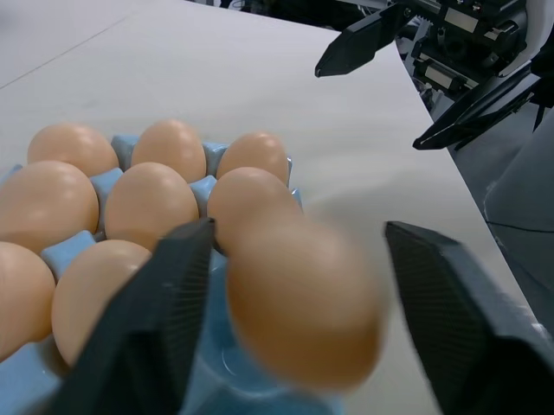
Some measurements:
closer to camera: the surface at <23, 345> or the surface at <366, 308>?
surface at <366, 308>
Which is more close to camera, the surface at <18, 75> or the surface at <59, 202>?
surface at <59, 202>
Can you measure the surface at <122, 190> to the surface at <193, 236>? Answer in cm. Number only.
7.5
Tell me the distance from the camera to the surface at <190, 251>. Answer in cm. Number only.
7.9
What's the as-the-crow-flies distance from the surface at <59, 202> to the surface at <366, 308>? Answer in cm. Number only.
12.5
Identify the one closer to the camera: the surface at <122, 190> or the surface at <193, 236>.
surface at <193, 236>
